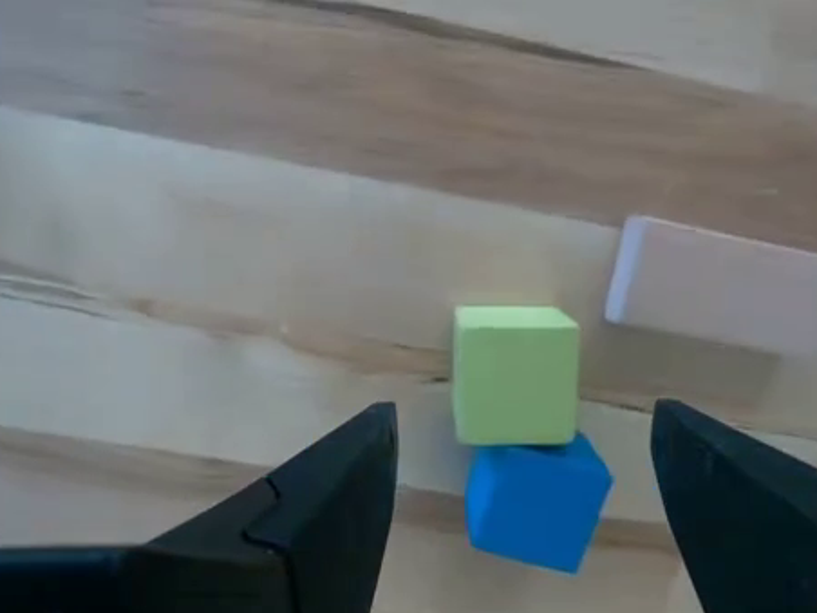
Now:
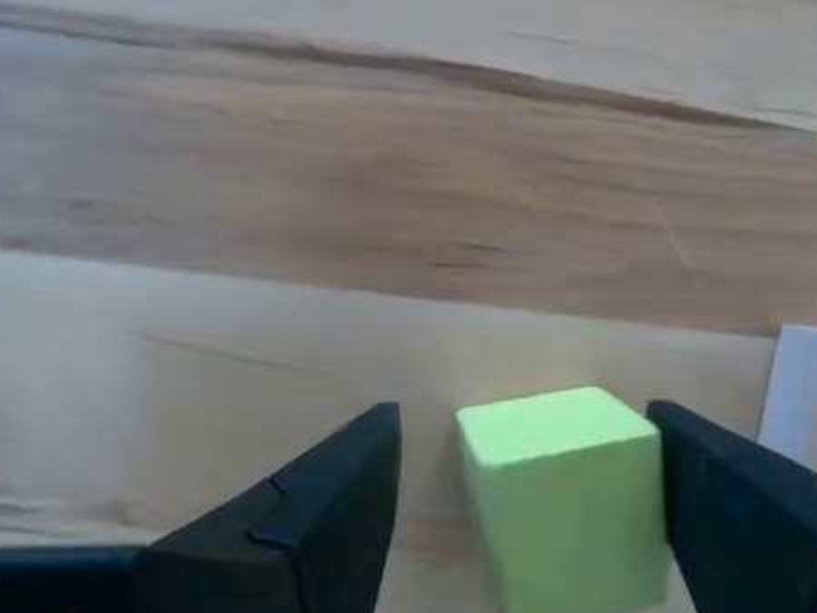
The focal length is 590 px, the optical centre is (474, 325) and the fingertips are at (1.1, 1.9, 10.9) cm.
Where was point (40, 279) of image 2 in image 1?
[102, 142]
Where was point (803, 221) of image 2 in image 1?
[649, 139]
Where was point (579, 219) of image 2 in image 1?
[471, 127]
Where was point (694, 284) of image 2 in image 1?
[560, 181]
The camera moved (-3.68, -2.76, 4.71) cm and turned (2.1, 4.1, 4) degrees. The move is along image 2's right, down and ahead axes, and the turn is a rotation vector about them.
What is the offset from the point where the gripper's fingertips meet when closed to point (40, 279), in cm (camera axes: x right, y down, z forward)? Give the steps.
In image 1: (102, 142)
Lens distortion: small
With the camera's turn undone = (102, 142) rotated by (-2.1, -4.1, -4) degrees = (32, 186)
Disparity in y = 186 - 279 = -93 px
Pixels from centre = 186 - 325 = -139 px
Depth = (focal length * move down - pixels from centre * move ahead) / disparity = (590 * (-2.76) - (-139) * 4.71) / (-93) = (-1628.4 - (-654.69)) / (-93) = -973.71 / (-93) = 10.5 cm
Right of the camera = (x - centre x) * depth / focal length = (40 - 474) * 10.5 / 590 = -7.7 cm
Down from the camera = (y - centre y) * depth / focal length = (279 - 325) * 10.5 / 590 = -0.8 cm
From the fingertips = (right, down, depth) - fingertips = (-7.7, -0.8, 10.5) - (1.1, 1.9, 10.9) = (-8.8, -2.7, -0.4) cm
If I closed now, would that point be between the fingertips? no
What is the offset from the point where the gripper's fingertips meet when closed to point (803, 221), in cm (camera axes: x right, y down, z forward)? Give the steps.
In image 1: (649, 139)
Lens distortion: small
With the camera's turn undone = (649, 139) rotated by (-2.1, -4.1, -4) degrees = (590, 156)
Disparity in x = 590 - 803 = -213 px
Pixels from centre = 590 - 474 = 116 px
Depth = (focal length * move right - pixels from centre * move ahead) / disparity = (590 * (-3.68) - 116 * 4.71) / (-213) = (-2171.2 - 546.36) / (-213) = -2717.56 / (-213) = 12.8 cm
Right of the camera = (x - centre x) * depth / focal length = (803 - 474) * 12.8 / 590 = 7.1 cm
Down from the camera = (y - centre y) * depth / focal length = (221 - 325) * 12.8 / 590 = -2.3 cm
From the fingertips = (right, down, depth) - fingertips = (7.1, -2.3, 12.8) - (1.1, 1.9, 10.9) = (6.0, -4.2, 1.9) cm
If I closed now, would that point be between the fingertips? no
